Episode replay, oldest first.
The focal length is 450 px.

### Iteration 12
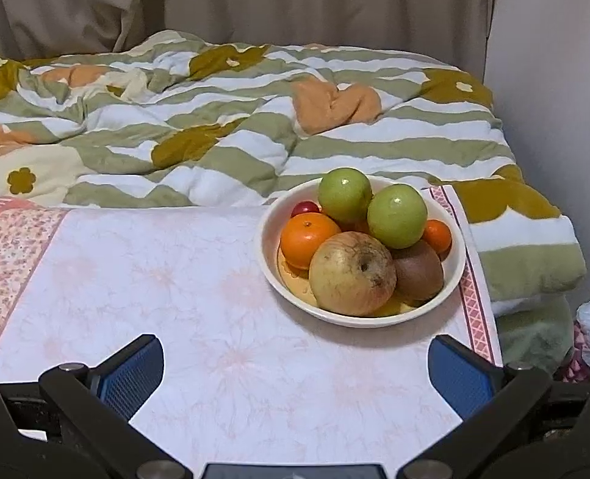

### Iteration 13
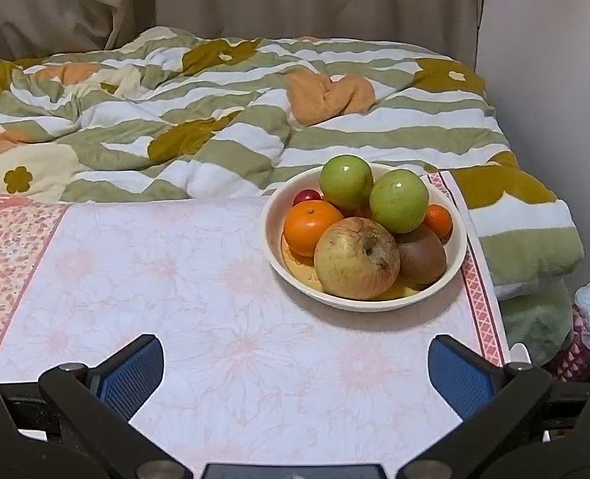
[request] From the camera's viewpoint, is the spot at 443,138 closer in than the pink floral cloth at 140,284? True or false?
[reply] False.
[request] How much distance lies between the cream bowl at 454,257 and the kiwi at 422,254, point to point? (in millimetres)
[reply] 38 mm.
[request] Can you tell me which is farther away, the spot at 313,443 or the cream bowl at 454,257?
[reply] The cream bowl at 454,257.
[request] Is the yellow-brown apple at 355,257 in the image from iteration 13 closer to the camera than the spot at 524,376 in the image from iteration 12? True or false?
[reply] False.
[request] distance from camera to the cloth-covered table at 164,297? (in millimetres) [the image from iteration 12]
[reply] 426 mm.
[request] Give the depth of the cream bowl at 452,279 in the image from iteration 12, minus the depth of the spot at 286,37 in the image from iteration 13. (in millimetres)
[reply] -1084 mm.
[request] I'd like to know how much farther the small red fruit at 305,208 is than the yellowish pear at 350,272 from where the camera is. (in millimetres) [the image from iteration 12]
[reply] 109 mm.
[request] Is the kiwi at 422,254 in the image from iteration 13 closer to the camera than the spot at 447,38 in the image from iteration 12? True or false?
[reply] True.
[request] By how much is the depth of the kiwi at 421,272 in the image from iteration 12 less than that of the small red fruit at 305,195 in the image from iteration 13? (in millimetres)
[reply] 81 mm.
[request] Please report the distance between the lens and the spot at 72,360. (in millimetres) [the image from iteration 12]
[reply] 371 mm.
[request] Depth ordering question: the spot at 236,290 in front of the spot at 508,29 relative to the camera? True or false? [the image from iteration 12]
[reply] True.
